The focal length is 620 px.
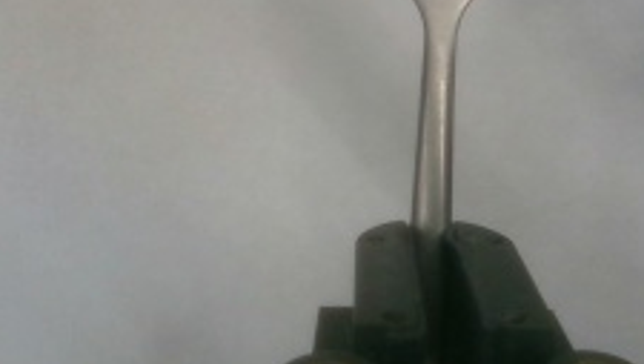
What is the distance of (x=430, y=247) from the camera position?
3.59 inches

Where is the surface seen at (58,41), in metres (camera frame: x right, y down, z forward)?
(-0.077, -0.041, 0.194)

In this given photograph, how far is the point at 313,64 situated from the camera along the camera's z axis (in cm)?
17.7

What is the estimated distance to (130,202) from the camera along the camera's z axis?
177 mm

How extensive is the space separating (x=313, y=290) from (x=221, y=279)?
0.025m

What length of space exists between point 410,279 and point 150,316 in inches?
4.16

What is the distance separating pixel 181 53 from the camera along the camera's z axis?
185 millimetres

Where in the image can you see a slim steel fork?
(436,101)

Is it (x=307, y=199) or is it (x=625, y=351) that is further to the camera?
(x=307, y=199)

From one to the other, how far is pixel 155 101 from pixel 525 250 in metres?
0.110

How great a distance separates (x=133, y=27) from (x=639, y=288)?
15.7 centimetres

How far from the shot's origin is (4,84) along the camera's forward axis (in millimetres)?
193

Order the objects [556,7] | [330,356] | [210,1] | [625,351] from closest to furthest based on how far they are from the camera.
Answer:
[330,356] → [625,351] → [556,7] → [210,1]

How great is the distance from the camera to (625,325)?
5.71 inches

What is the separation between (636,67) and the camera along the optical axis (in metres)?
0.159

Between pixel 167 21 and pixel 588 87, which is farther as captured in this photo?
pixel 167 21

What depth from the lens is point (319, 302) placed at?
161 millimetres

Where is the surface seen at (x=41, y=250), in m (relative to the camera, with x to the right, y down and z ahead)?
(-0.078, 0.020, 0.179)
